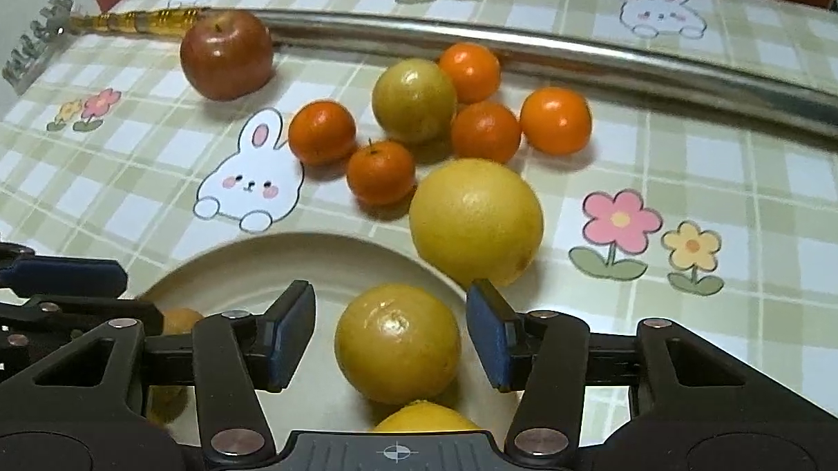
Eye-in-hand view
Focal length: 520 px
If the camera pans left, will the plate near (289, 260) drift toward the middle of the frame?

yes

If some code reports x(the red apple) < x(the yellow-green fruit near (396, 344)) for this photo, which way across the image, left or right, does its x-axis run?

right

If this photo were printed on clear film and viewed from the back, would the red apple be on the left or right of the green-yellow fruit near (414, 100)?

right

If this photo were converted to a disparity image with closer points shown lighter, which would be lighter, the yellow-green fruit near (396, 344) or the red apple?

the yellow-green fruit

